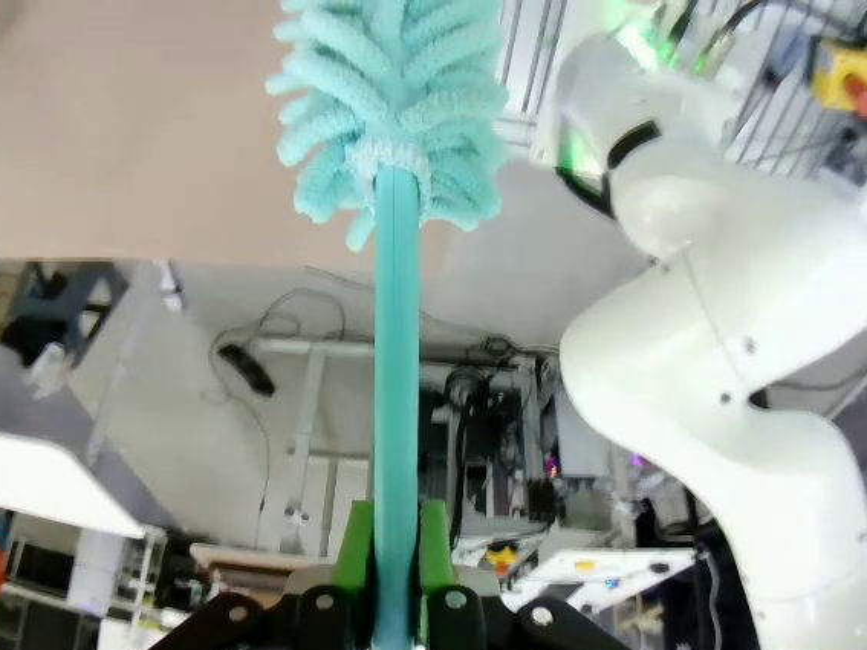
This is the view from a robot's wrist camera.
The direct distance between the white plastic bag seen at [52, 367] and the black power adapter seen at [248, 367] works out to 91 cm.
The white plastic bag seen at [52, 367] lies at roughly 154 cm from the camera.
